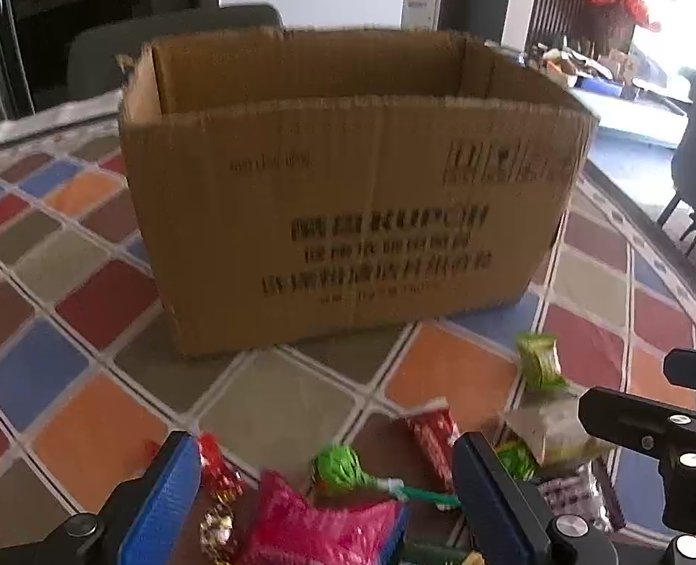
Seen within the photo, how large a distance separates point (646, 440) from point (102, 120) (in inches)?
25.62

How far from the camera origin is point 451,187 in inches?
8.05

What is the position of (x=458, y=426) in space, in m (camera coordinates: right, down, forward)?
(0.063, 0.079, 0.233)

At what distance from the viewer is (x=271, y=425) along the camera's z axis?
22.5 centimetres

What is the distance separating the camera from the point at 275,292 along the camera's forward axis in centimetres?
22.5

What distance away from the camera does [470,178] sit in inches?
8.00

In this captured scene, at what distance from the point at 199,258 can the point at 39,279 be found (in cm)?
20.1

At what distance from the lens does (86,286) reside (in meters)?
0.29

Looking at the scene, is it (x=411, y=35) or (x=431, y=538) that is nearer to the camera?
(x=431, y=538)

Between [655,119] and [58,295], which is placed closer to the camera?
[58,295]

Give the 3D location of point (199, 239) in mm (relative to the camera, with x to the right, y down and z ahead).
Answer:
(-65, -20, 188)

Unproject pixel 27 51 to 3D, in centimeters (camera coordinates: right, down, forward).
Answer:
(-229.6, -178.8, 230.0)

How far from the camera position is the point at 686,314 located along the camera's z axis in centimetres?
31.8

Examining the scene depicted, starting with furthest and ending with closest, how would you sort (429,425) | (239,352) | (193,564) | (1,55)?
(1,55) > (239,352) > (429,425) > (193,564)

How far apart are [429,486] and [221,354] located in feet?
0.46

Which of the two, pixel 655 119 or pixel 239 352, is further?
pixel 655 119

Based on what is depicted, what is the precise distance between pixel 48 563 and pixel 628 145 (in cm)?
332.4

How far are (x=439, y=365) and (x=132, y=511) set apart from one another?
0.699ft

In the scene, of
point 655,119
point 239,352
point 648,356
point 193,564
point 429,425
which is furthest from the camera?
point 655,119

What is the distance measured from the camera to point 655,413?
0.368 ft

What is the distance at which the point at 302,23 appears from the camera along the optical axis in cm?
126.0

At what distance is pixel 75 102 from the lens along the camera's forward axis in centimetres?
58.1

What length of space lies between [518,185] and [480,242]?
0.04m
